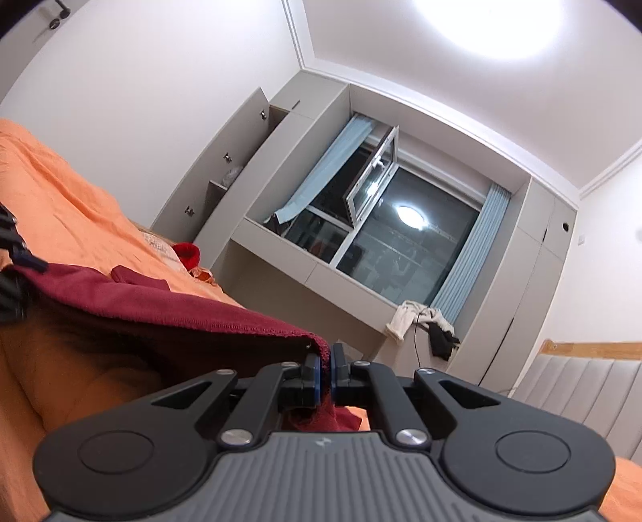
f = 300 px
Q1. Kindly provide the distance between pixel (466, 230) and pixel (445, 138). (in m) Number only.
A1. 0.97

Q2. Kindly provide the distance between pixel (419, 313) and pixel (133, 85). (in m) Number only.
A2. 2.38

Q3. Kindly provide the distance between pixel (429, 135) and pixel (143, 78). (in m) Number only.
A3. 2.37

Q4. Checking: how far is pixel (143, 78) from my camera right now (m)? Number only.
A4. 1.25

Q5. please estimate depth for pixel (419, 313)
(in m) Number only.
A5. 1.97

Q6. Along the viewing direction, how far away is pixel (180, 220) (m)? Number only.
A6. 2.27

